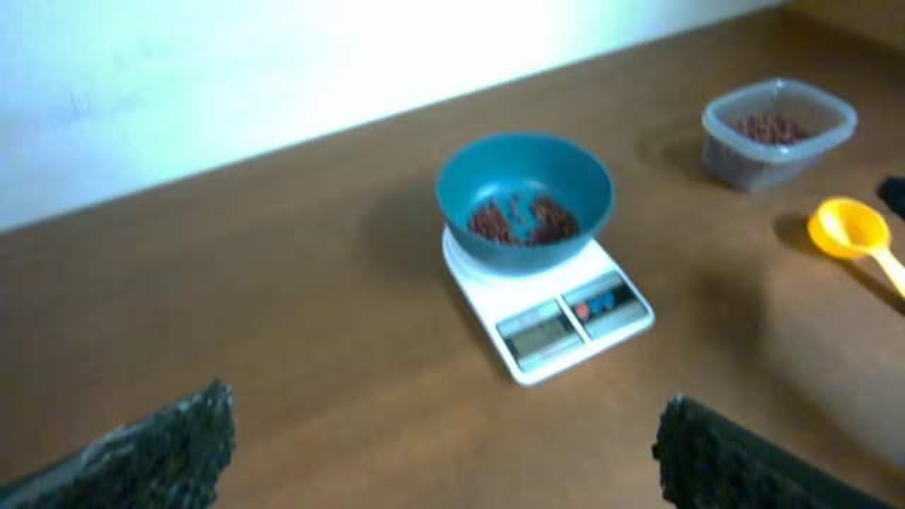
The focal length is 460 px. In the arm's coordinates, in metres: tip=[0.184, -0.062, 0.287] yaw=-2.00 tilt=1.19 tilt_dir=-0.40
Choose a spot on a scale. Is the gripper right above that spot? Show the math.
Scale: at (557, 313)
Spot straight below the gripper: below the image
Gap right in the image ≈ 0.081 m
Gap up in the image ≈ 0.217 m
Image right, in the arm's axes = (cos(yaw), sin(yaw)) = (cos(-2.00), sin(-2.00)) = (-0.416, -0.909)
Image up, in the arm's axes = (-sin(yaw), cos(yaw)) = (0.909, -0.416)
Move = gap right · image right + gap up · image up = 0.081 · (-0.416, -0.909) + 0.217 · (0.909, -0.416) = (0.164, -0.164) m
New position = tip + move = (0.184, -0.062) + (0.164, -0.164) = (0.348, -0.226) m
Length of the move = √(0.164² + (-0.164)²) = 0.232 m
Lined up (within 0.02 m)? 0.232 ≥ 0.02, so no
